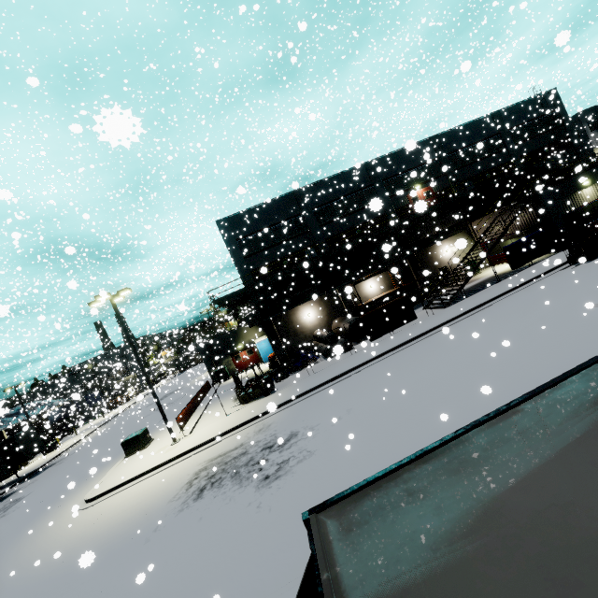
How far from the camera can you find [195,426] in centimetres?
2083

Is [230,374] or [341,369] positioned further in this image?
[230,374]

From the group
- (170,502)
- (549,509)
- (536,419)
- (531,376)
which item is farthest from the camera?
(170,502)

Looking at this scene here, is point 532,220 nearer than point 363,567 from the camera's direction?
No

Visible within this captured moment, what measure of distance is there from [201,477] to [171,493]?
51.6 inches

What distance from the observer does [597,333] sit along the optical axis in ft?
33.6

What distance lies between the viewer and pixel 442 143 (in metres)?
31.9

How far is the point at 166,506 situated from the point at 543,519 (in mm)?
13862

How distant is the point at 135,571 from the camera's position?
28.5 ft

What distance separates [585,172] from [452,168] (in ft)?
35.1

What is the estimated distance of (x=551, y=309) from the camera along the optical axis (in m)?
13.8

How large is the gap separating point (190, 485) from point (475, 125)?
40956 millimetres

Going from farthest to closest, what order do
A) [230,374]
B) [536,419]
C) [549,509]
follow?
[230,374] → [536,419] → [549,509]

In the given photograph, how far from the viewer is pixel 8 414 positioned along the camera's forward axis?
171ft

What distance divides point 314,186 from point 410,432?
25690mm

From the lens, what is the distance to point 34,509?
61.9 feet

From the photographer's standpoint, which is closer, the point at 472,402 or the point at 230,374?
the point at 472,402

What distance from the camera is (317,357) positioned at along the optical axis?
2491 cm

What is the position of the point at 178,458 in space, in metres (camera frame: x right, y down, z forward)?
(-6.48, 8.59, 16.12)

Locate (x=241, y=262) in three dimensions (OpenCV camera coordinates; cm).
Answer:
(-544, -349, 2828)

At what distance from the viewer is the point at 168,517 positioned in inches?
425

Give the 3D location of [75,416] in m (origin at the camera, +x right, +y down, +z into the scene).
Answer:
(-46.31, 24.27, 61.88)

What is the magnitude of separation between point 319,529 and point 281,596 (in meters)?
5.44
